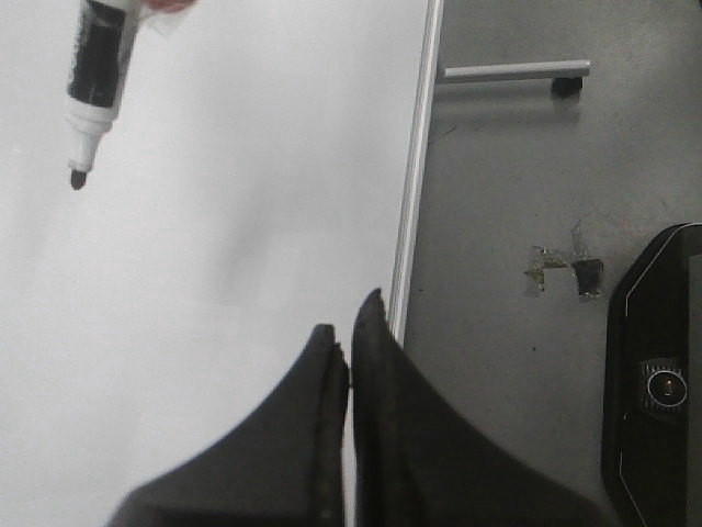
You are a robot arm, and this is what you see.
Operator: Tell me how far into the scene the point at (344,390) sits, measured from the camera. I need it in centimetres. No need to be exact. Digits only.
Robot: 12
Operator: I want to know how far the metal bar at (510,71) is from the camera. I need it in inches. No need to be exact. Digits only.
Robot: 43
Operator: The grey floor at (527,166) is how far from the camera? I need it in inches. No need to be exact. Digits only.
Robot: 42
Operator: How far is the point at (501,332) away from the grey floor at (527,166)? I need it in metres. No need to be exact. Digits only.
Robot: 0.33
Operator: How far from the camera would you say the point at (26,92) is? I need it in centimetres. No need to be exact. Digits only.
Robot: 28
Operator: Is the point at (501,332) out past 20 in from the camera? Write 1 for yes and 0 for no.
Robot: 1
